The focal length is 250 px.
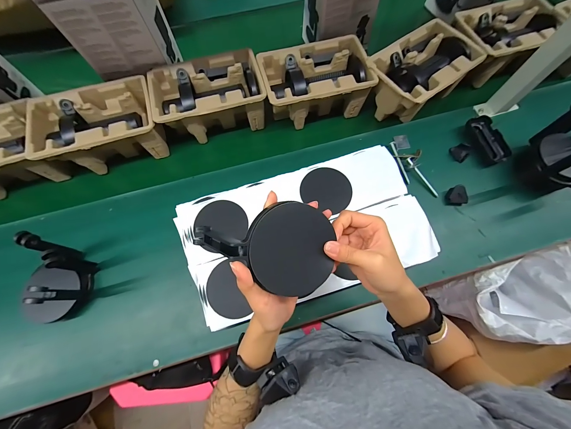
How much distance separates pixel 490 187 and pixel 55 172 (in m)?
0.91

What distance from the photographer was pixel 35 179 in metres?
0.53

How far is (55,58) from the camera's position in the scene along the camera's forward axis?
2.519 feet

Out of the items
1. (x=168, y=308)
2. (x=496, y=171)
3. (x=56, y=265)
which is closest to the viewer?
(x=56, y=265)

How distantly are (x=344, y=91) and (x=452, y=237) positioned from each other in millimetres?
360

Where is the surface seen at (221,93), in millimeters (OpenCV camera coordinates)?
(-128, -241, 488)

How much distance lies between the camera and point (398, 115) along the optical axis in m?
0.57

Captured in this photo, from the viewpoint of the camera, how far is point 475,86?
60.7 cm

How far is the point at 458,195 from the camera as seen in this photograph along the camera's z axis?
49.2 cm

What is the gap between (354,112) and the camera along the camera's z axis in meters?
0.58

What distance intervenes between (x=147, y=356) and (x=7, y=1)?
2.847ft

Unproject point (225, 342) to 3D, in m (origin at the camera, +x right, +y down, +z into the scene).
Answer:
(-0.106, 0.226, 0.436)

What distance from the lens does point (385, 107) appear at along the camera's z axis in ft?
1.79

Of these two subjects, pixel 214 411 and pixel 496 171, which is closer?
pixel 214 411

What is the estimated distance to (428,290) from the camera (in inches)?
36.49

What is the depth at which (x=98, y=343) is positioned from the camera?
0.44 m

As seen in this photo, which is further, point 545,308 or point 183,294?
point 545,308

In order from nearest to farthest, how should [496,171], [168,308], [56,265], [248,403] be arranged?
[248,403] → [56,265] → [168,308] → [496,171]

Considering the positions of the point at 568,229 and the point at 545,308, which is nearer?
the point at 568,229

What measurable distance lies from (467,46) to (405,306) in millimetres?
571

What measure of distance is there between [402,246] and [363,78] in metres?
0.35

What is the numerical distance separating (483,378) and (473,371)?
13 millimetres

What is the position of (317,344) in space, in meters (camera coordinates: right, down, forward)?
(0.062, 0.250, 0.477)
